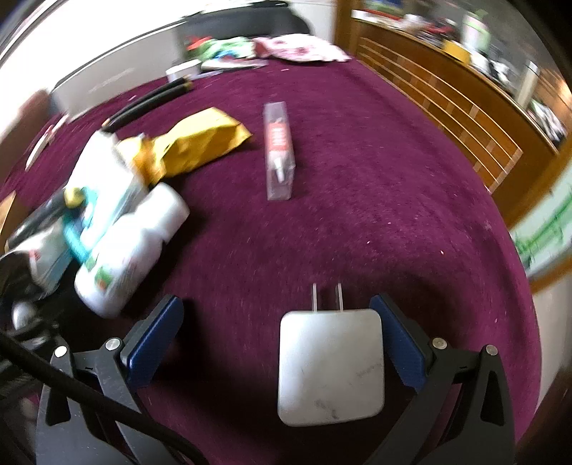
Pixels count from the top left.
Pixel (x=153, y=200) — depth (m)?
Pixel (x=153, y=200) sits about 0.112 m away.
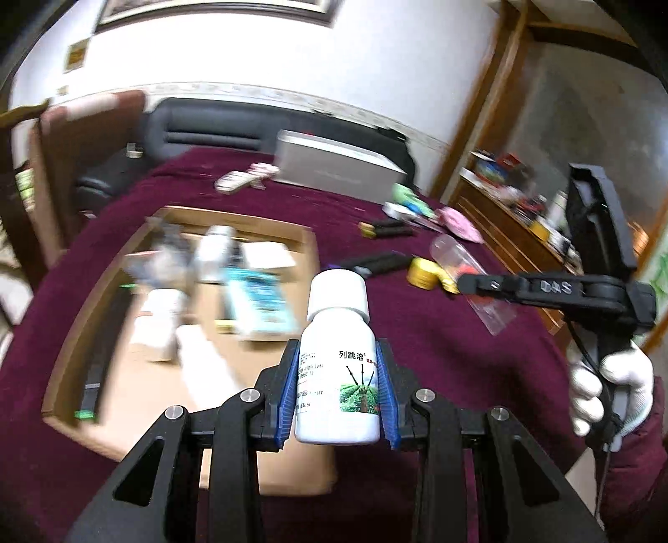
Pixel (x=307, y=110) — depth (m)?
Pixel (x=307, y=110) sits about 1.425 m away.
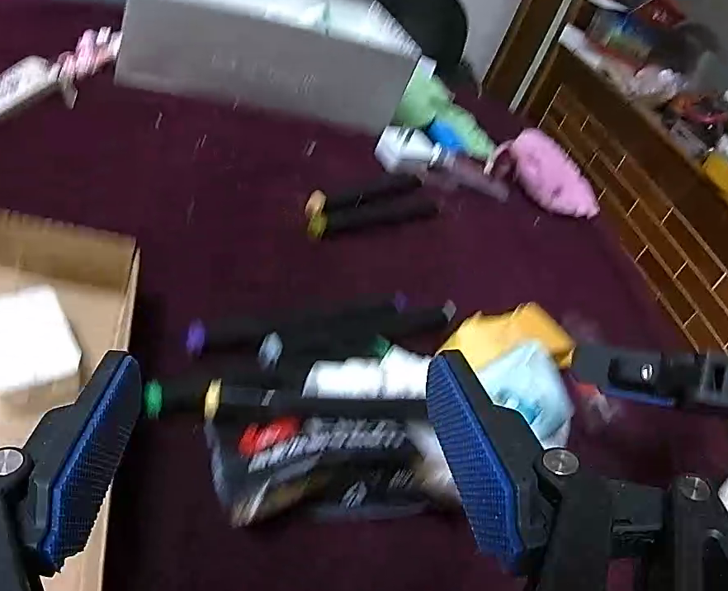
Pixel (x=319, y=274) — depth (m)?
Pixel (x=319, y=274) sits about 0.352 m away.
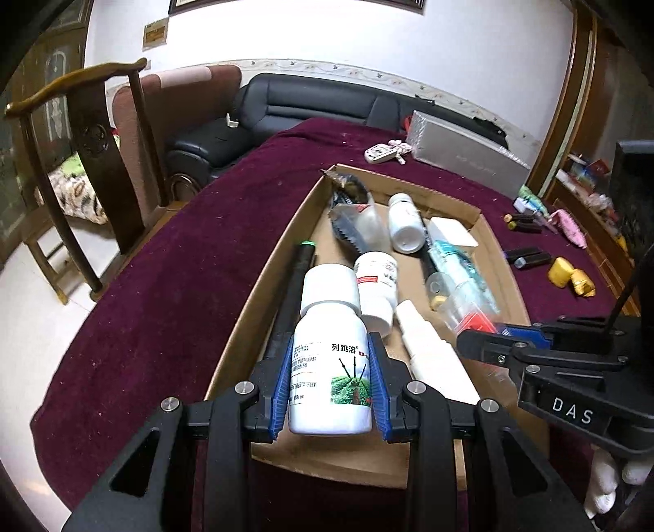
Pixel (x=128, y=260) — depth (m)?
Pixel (x=128, y=260) sits about 0.497 m away.
